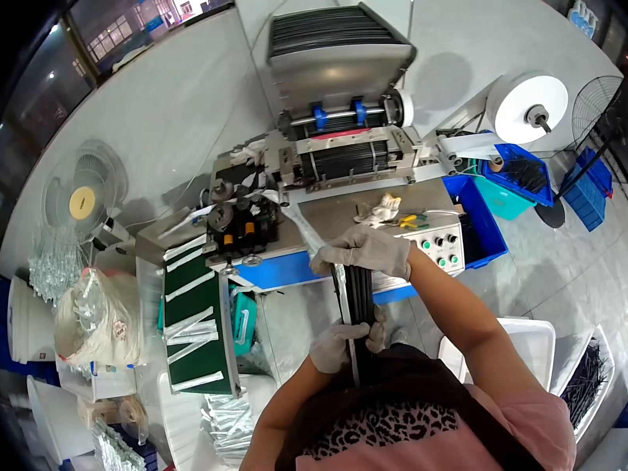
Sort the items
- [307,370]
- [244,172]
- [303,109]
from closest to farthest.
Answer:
[307,370], [303,109], [244,172]

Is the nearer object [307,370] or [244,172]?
[307,370]

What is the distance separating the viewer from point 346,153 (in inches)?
26.46

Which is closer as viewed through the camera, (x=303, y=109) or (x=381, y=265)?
(x=381, y=265)

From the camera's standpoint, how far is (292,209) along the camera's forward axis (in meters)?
0.807

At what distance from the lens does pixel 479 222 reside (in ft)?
3.843

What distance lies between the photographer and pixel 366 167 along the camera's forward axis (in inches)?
27.82

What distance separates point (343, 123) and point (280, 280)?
0.987 metres

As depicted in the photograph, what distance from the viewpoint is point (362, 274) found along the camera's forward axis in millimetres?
338

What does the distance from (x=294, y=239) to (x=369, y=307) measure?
51.3cm

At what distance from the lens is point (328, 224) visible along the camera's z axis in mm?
799

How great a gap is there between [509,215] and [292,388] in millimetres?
1606

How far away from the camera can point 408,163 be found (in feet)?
2.323

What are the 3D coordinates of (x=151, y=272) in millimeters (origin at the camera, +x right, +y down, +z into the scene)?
(-930, 192, 1134)

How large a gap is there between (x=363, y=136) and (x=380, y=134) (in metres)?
0.047

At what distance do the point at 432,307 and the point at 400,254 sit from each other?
0.094 metres

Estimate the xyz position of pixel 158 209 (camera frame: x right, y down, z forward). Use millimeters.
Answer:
(-973, -178, 1271)

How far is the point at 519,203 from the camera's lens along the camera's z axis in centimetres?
109.6

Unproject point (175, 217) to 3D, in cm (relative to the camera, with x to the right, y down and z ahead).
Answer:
(-55.4, -7.7, 84.9)

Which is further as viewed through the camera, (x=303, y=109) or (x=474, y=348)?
(x=303, y=109)

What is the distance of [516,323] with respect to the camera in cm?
62.5

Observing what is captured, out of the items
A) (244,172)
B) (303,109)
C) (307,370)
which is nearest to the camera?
(307,370)

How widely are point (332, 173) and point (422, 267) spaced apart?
49.0cm
